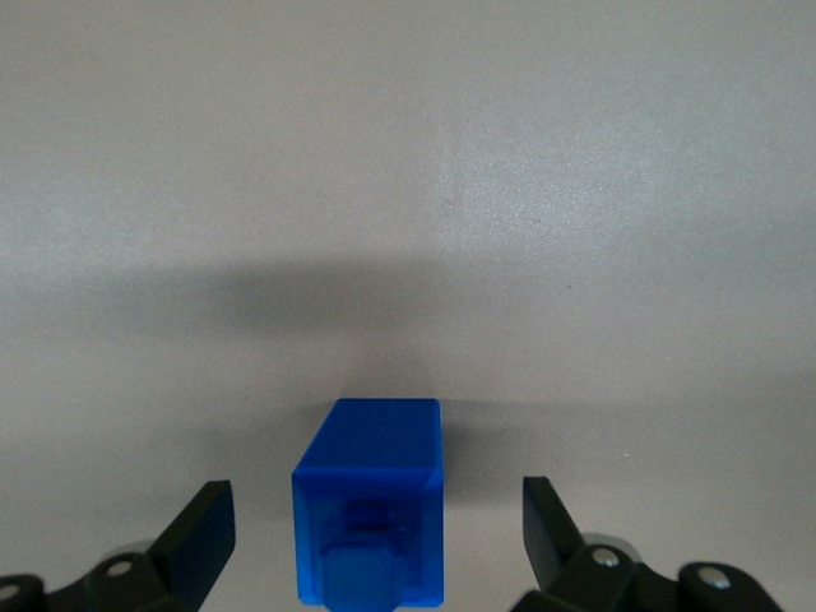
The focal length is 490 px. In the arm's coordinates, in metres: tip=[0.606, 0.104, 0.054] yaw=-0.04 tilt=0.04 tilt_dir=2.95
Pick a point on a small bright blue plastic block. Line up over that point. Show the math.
Small bright blue plastic block: at (370, 474)
Where the gripper would land: (382, 475)
Gap right in the picture ≈ -0.003 m
Gap up in the picture ≈ 0.003 m
Picture right, in the arm's axes = (cos(yaw), sin(yaw)) = (cos(-0.04), sin(-0.04)) = (0.999, -0.040)
Picture up, in the arm's axes = (-sin(yaw), cos(yaw)) = (0.040, 0.999)
Move = gap right × picture right + gap up × picture up = -0.003 × (0.999, -0.040) + 0.003 × (0.040, 0.999) = (-0.003, 0.003) m
Target = tip + move = (0.606, 0.104) + (-0.003, 0.003) = (0.603, 0.107) m
Length of the move = √((-0.003)² + 0.003²) = 0.004 m
Lined up before the move (within 0.02 m)? 0.004 < 0.02, so yes
